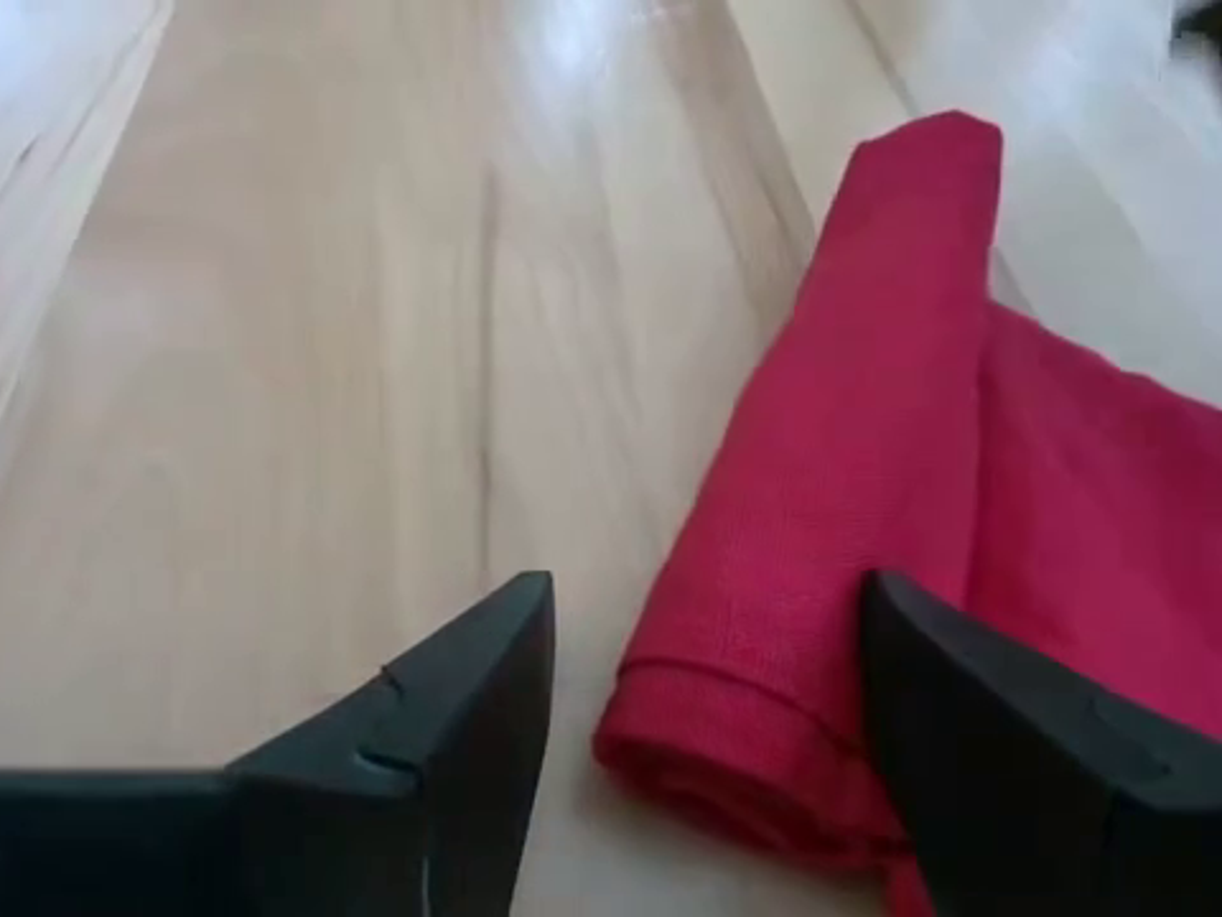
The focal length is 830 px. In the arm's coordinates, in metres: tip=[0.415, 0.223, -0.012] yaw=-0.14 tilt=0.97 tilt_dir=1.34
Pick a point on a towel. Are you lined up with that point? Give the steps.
Towel: at (836, 561)
Going straight down, the gripper lands at: (714, 600)
Offset right in the image: about 0.014 m
Offset up in the image: about 0.003 m
Image right, in the arm's axes = (cos(yaw), sin(yaw)) = (cos(-0.14), sin(-0.14)) = (0.990, -0.140)
Image up, in the arm's axes = (-sin(yaw), cos(yaw)) = (0.140, 0.990)
Move = offset right * image right + offset up * image up = 0.014 * (0.990, -0.140) + 0.003 * (0.140, 0.990) = (0.014, 0.001) m
Goal = tip + move = (0.415, 0.223) + (0.014, 0.001) = (0.429, 0.224) m
Distance to move = sqrt(0.014^2 + 0.001^2) = 0.014 m
Lined up (within 0.02 m)? 0.014 < 0.02, so yes
